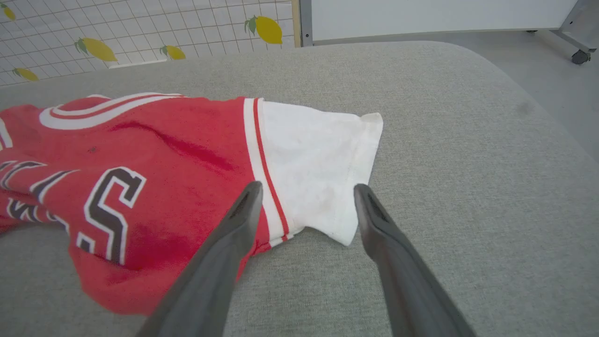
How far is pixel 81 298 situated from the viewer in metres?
0.136

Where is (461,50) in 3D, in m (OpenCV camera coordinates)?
(0.238, -0.172, 0.329)

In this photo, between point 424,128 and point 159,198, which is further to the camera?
point 424,128

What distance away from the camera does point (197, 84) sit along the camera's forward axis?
27.3 centimetres

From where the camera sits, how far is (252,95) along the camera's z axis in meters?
0.251

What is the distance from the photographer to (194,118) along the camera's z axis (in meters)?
0.182

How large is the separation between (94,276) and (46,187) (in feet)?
0.203

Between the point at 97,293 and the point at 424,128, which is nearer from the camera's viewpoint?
the point at 97,293

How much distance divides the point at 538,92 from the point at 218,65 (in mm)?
1110

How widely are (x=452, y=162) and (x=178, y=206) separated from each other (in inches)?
8.43

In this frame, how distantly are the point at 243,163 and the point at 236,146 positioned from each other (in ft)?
0.051

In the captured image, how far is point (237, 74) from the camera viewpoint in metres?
0.285

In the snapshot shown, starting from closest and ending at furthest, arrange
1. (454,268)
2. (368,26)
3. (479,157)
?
(454,268) < (479,157) < (368,26)

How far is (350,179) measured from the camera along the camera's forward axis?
0.583ft

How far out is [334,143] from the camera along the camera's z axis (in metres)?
0.193

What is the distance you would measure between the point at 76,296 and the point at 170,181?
9.3 cm

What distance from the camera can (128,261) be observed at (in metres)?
0.125

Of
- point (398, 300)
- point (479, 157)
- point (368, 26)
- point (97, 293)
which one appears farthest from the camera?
point (368, 26)

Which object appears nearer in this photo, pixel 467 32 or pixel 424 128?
pixel 424 128

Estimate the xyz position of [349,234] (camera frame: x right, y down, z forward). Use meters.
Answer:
(0.034, 0.045, 0.153)

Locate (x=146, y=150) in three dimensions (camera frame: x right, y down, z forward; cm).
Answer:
(-10.9, -1.2, 16.3)

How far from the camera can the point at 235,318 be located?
0.422ft

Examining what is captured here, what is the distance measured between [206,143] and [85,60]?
990 mm
